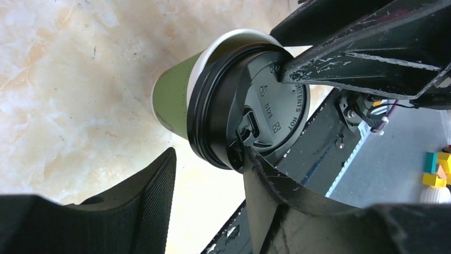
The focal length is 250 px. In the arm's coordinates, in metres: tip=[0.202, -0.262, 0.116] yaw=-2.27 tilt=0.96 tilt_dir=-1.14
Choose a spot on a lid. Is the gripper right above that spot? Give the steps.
Lid: pixel (248, 108)
Going straight down, the gripper lands at: (208, 152)
Offset right in the image ≈ 0.018 m
Offset up in the image ≈ 0.025 m
Image right, in the arm's axes = (cos(yaw), sin(yaw)) = (cos(-2.27), sin(-2.27)) = (-0.644, -0.765)
Image up, in the arm's axes = (-sin(yaw), cos(yaw)) = (0.765, -0.644)
Move = offset right * image right + offset up * image up = 0.018 * (-0.644, -0.765) + 0.025 * (0.765, -0.644) = (0.008, -0.030) m
New position = tip + move = (0.202, -0.262) + (0.008, -0.030) = (0.210, -0.292) m
Distance to move = sqrt(0.008^2 + (-0.030)^2) = 0.031 m
Lined up (within 0.02 m)? 0.031 >= 0.02, so no
